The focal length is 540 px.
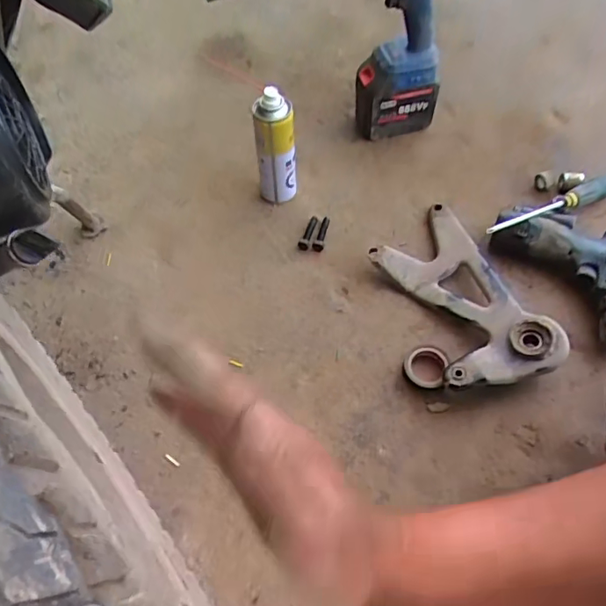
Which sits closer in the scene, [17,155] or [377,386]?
[17,155]

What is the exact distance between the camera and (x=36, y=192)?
42.7 cm

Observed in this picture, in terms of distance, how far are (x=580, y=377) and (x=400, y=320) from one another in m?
0.22

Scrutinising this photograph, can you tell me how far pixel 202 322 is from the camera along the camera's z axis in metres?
0.68

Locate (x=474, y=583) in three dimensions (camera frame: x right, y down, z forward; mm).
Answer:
(89, 145, 277)

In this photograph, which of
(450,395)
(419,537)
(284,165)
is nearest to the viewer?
(419,537)

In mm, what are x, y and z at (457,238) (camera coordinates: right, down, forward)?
(206, -86, 717)

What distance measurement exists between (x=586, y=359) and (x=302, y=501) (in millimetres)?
543

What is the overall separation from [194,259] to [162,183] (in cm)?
16.8

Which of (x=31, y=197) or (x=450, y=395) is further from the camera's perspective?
(x=450, y=395)

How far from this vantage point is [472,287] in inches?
27.24

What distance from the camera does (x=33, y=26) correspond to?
1.05 m

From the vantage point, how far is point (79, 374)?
657 mm

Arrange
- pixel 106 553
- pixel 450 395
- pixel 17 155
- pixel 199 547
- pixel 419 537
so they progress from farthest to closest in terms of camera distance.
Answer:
pixel 450 395
pixel 199 547
pixel 17 155
pixel 419 537
pixel 106 553

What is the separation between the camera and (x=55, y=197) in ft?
2.16

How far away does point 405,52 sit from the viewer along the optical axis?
761mm

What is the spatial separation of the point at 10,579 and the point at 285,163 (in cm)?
64.0

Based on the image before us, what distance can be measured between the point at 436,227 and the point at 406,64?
0.24 metres

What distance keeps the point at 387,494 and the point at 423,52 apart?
0.60 m

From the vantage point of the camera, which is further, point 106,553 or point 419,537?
point 419,537

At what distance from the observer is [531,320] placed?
62.9cm

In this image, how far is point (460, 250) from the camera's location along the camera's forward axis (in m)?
0.71

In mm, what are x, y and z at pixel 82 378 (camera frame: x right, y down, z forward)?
(-270, 92, 655)
